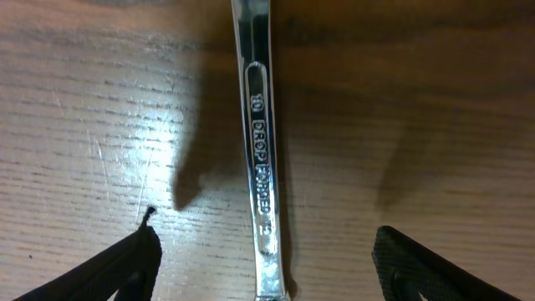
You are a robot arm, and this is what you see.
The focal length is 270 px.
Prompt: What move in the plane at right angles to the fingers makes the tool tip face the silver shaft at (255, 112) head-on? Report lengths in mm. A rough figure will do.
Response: left 3 mm and up 46 mm

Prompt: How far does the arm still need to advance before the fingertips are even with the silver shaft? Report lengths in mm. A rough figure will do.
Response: 10 mm

